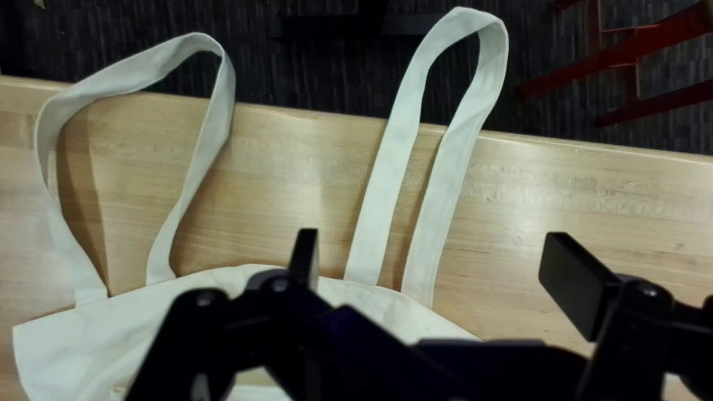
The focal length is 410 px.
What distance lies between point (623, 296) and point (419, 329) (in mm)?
201

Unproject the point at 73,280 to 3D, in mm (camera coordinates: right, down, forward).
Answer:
(-223, 62, 321)

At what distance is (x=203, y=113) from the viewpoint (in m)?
0.312

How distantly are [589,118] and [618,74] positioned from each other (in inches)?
6.22

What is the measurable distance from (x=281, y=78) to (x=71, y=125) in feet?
3.296

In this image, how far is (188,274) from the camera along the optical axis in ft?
1.067

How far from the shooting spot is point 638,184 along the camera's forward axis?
0.317 meters

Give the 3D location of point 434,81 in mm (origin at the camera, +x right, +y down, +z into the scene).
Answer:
(236, -370, 1260)

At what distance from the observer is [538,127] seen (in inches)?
50.79

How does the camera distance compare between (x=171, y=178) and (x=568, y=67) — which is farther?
(x=568, y=67)

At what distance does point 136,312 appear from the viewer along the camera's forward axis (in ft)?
1.045

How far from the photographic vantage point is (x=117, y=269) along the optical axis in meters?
0.325

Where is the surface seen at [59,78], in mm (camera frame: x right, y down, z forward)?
(-920, -380, 1265)

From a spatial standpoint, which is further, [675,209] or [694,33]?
[694,33]

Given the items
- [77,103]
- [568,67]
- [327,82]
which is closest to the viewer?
[77,103]

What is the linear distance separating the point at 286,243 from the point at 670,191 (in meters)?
0.302

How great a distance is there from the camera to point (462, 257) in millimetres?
325

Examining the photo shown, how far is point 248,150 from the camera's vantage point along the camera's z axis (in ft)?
1.032

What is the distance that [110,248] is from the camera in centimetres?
32.3

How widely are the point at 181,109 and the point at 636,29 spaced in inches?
51.91

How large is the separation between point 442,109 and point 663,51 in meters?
0.723

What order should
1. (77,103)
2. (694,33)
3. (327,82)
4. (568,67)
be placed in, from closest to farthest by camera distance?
1. (77,103)
2. (694,33)
3. (568,67)
4. (327,82)

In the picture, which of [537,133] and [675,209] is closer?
[675,209]
